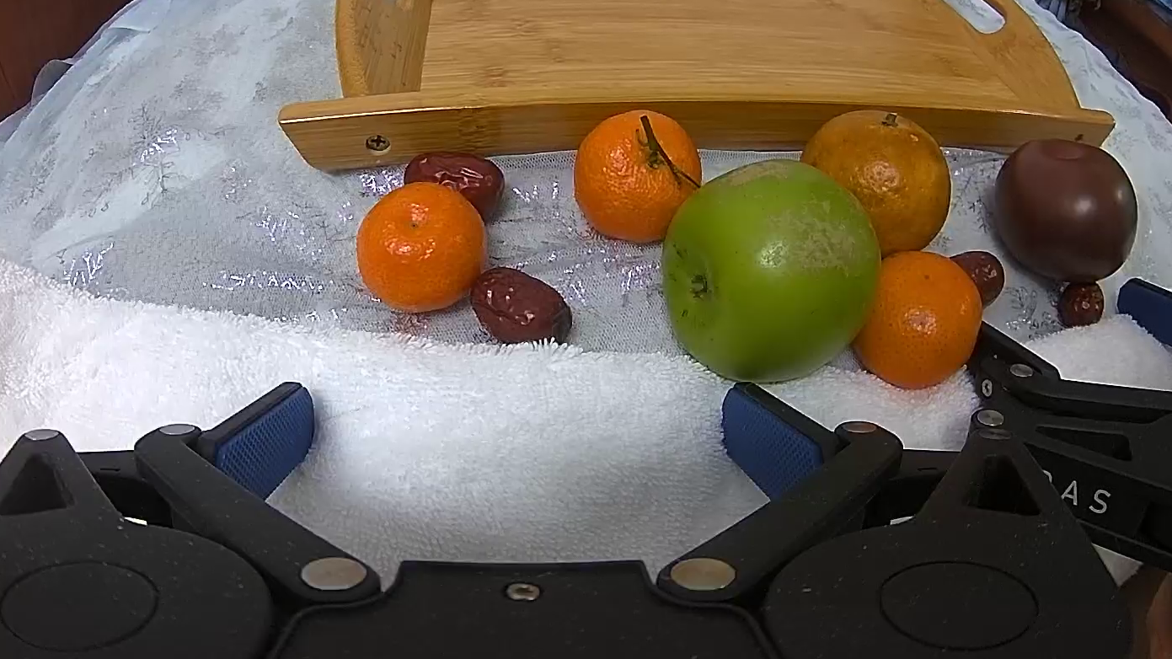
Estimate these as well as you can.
Question: In terms of actual size, which is smaller: the big orange near (424, 238) or the green apple?
A. the big orange
B. the green apple
Answer: A. the big orange

Question: The green apple stays where it is. Does the big orange near (424, 238) need to be moved left or right to reach it?
A. left
B. right
Answer: B. right

Question: Express, in the camera's frame, the shift needed to bring the bamboo tray near (536, 18) to the location of the big orange near (424, 238): left/right, up/down, forward/back.
A. 32 mm to the left, 102 mm down, 113 mm back
B. 32 mm to the left, 102 mm up, 113 mm back
C. 32 mm to the right, 102 mm up, 113 mm back
D. 32 mm to the right, 102 mm down, 113 mm back
Answer: A. 32 mm to the left, 102 mm down, 113 mm back

Question: If the green apple were picked up and set down at the white towel near (442, 452), which way would it have moved across the image: left or right?
A. left
B. right
Answer: A. left

Question: Down or up: in the picture, where is the big orange near (424, 238) compared with the white towel near (442, 452)?
A. down
B. up
Answer: B. up

Question: The white towel near (442, 452) doesn't move. Which direction in the frame, up or down, does the green apple have to travel to reach it?
A. down
B. up
Answer: A. down

Question: does moving the bamboo tray near (536, 18) to the white towel near (442, 452) mean bringing it closer to the camera or farther from the camera?
A. farther
B. closer
Answer: B. closer

Question: Would carrying the bamboo tray near (536, 18) to the green apple move it farther from the camera or closer to the camera?
A. farther
B. closer
Answer: B. closer

